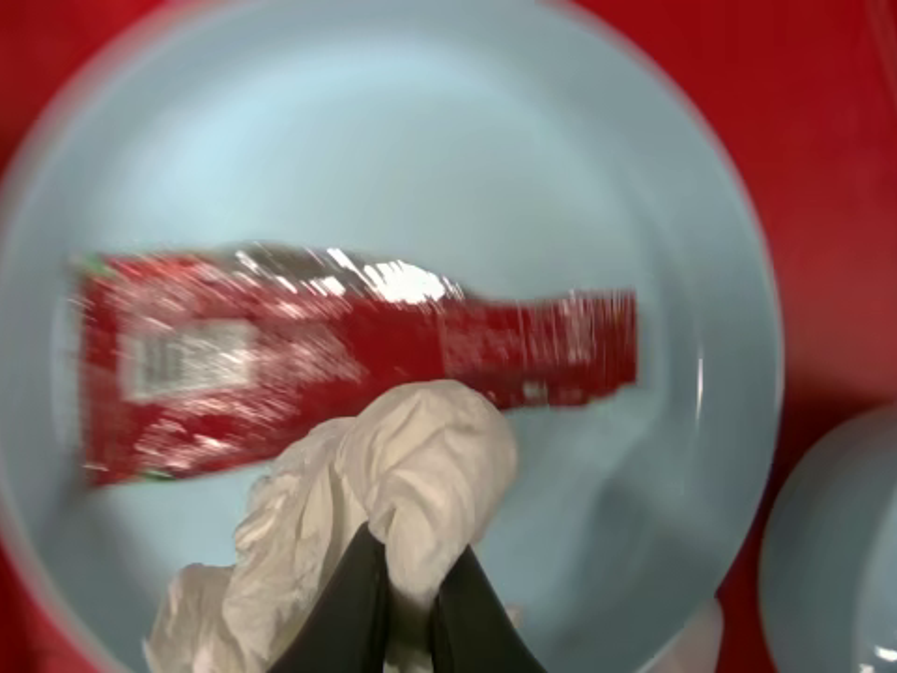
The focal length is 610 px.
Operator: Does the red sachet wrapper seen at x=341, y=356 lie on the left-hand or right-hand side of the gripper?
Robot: left
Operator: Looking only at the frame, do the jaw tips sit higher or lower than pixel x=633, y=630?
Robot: higher
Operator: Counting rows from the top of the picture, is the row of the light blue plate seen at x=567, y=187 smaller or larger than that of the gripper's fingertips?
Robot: smaller
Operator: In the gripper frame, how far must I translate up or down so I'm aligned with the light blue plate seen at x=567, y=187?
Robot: up 3.9 cm
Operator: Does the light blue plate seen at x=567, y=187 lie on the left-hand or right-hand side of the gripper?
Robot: right
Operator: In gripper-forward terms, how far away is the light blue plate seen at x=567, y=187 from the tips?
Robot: 8.4 cm
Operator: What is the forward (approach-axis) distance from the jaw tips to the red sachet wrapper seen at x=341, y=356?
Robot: 6.1 cm
